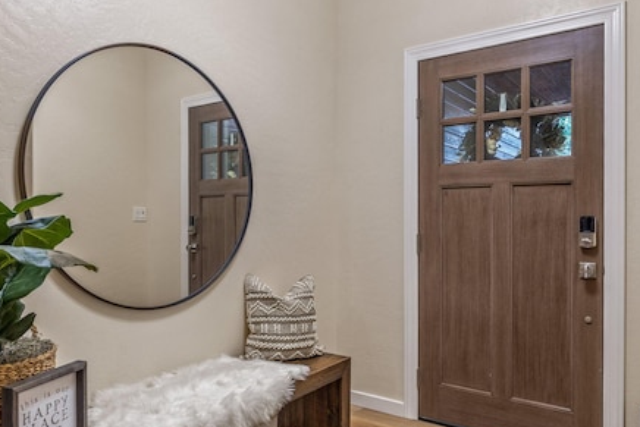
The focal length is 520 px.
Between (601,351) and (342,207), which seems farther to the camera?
(342,207)

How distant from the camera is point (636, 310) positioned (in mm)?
2348

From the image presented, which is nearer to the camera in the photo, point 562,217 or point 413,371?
point 562,217

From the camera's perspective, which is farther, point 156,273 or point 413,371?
point 413,371

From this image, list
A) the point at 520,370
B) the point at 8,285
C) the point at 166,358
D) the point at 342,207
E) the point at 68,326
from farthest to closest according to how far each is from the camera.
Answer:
the point at 342,207 > the point at 520,370 > the point at 166,358 > the point at 68,326 > the point at 8,285

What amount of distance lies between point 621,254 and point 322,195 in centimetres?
159

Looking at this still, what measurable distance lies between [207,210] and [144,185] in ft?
1.15

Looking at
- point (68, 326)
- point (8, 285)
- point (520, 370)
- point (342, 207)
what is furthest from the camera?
point (342, 207)

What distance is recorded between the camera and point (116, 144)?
2039 mm

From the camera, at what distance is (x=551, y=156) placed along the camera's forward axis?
254cm

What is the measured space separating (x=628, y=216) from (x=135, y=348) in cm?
221

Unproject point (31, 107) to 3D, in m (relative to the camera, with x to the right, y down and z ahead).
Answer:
(-0.98, -0.36, 1.76)

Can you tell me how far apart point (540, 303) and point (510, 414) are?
60 centimetres

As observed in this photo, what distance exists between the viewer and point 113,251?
2010 millimetres

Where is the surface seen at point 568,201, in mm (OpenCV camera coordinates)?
(1185, -56, 2491)

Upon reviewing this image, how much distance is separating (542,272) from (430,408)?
997mm

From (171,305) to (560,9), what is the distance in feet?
7.50

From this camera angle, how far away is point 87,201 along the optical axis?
1.94 meters

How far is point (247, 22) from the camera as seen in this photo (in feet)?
8.67

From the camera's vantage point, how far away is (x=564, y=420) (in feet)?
8.24

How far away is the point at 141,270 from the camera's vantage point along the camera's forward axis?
2.11 metres

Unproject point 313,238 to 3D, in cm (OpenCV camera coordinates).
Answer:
(-4, 15, 307)

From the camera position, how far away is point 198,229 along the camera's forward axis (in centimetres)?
236
